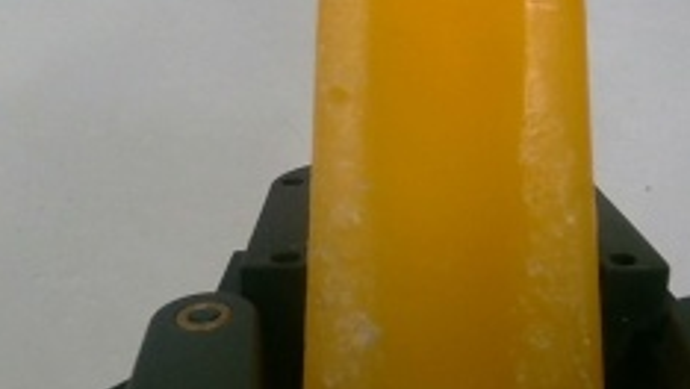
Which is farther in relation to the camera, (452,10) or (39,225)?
(39,225)

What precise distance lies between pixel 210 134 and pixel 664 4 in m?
0.151

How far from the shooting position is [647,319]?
78 millimetres

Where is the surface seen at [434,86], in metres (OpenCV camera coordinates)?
(0.011, -0.013, 0.079)

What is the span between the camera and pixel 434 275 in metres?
0.073

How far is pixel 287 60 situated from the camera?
0.192 m

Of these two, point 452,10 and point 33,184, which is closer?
point 452,10

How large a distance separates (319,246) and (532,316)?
26 millimetres

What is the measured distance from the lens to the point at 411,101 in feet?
0.259

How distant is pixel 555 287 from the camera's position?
2.86 inches

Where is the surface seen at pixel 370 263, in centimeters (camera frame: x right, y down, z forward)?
(0.3, 0.8, 7.5)

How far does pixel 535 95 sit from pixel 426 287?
2.7 centimetres

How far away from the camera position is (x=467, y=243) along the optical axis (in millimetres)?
74

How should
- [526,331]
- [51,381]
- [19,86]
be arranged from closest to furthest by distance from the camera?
[526,331] → [51,381] → [19,86]

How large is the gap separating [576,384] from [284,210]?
1.98 inches

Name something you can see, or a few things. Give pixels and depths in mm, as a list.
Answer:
- flat orange block [455, 246]: 74 mm

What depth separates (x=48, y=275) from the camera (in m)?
0.170

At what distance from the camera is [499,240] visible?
0.074 m
